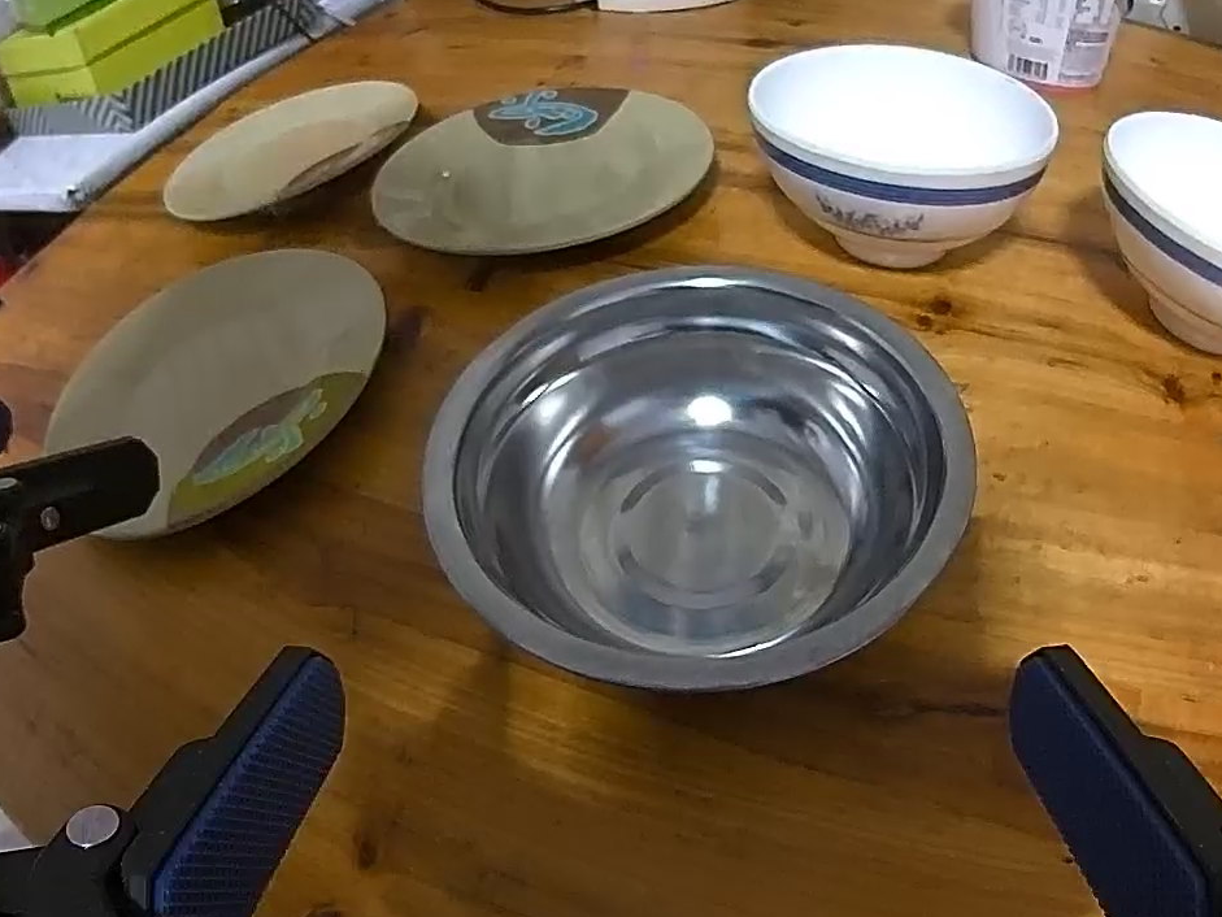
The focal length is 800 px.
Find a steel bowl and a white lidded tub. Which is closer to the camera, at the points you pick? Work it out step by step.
Steel bowl: pixel (700, 470), depth ≈ 22.6 cm
White lidded tub: pixel (1051, 3), depth ≈ 36.9 cm
Comparison: 22.6 < 36.9
Answer: steel bowl
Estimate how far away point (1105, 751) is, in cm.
7.7
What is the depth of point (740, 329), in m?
0.227
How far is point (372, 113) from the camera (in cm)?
40.3
